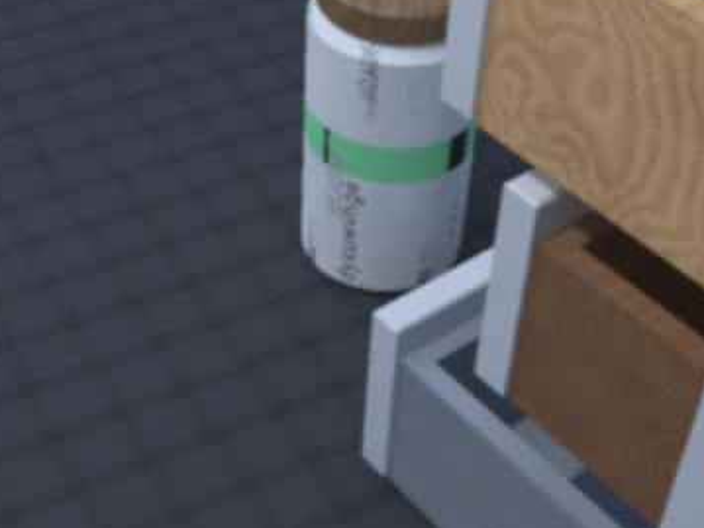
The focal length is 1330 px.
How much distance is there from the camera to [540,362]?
0.37m

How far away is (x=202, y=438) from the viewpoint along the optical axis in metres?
0.49

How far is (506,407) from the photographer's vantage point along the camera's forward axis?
0.48 meters

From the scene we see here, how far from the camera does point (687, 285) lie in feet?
1.33

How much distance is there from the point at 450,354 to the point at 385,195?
0.315 feet

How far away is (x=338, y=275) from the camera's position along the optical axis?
544 mm

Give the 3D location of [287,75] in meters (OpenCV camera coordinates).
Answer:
(-0.032, -0.094, 0.663)

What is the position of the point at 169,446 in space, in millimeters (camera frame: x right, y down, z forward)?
(-67, 67, 485)

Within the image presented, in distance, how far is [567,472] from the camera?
0.47m

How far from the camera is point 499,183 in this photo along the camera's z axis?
0.61 metres

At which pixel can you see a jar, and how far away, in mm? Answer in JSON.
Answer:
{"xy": [383, 112], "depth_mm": 482}

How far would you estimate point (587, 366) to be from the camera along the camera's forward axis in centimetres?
35.1

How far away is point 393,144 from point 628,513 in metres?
0.16
